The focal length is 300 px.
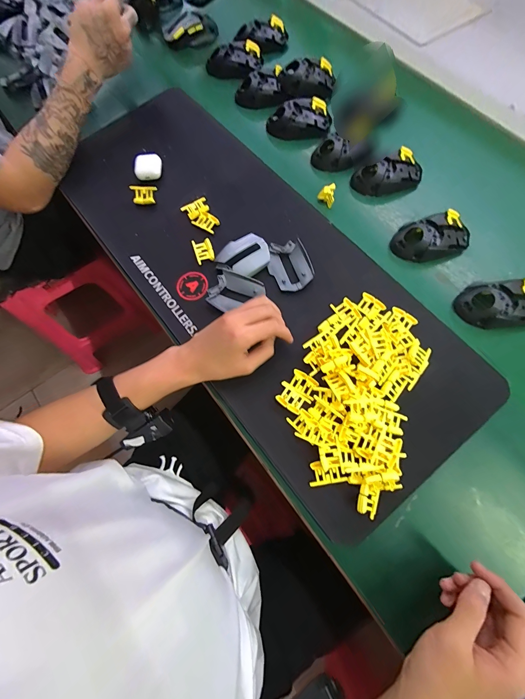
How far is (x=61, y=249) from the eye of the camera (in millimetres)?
748

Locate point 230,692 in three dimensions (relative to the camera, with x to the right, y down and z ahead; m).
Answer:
(-0.025, 0.263, 0.230)

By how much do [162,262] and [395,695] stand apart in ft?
1.89

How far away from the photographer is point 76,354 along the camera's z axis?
1.06 metres

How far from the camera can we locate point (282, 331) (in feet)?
1.20

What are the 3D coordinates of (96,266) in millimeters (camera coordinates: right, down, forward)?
(-455, -229, 825)

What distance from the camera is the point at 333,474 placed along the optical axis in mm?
361

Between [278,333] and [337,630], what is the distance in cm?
42.6

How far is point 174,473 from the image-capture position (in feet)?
1.67

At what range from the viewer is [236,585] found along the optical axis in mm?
416

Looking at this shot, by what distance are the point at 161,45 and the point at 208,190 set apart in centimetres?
52.2

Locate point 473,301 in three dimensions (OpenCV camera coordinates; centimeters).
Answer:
(29.2, -6.7, 41.6)

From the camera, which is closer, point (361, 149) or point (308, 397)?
point (308, 397)

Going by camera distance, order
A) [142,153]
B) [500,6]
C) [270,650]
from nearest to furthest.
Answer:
[270,650] → [142,153] → [500,6]

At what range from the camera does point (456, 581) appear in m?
0.30

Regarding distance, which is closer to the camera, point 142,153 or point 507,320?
point 507,320

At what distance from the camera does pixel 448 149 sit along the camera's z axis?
60.1 centimetres

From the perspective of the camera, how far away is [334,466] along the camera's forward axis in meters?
0.36

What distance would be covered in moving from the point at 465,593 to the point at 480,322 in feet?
1.05

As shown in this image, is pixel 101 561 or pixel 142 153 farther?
pixel 142 153

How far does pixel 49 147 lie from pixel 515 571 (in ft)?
2.84

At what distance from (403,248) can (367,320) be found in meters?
0.14

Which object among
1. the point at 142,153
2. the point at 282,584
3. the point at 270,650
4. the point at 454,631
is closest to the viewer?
the point at 454,631
